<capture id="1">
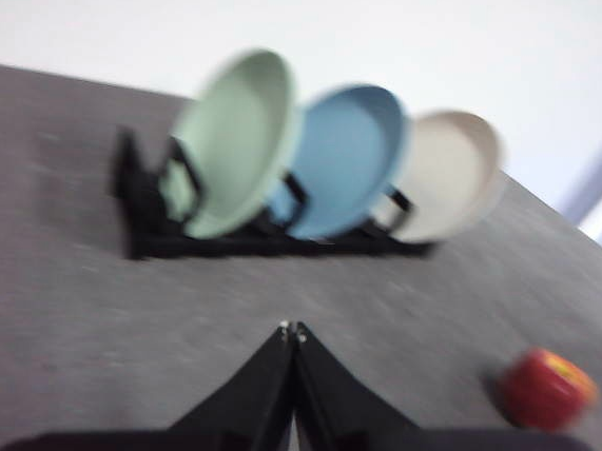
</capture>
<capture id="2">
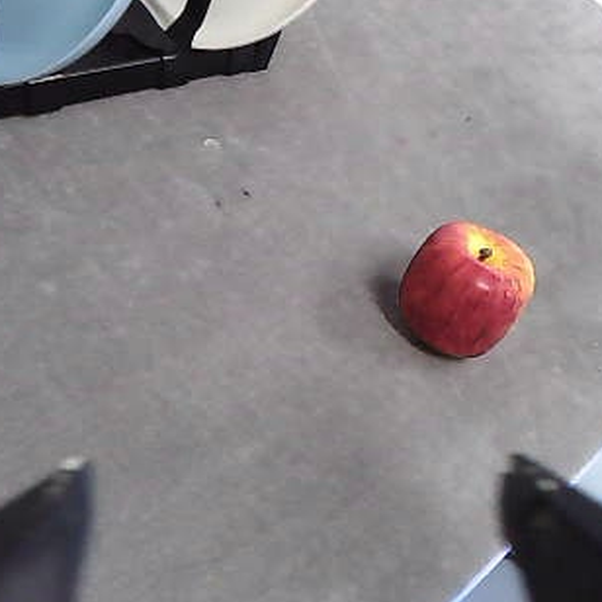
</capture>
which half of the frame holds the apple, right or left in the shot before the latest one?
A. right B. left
A
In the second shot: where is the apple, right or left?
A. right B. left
A
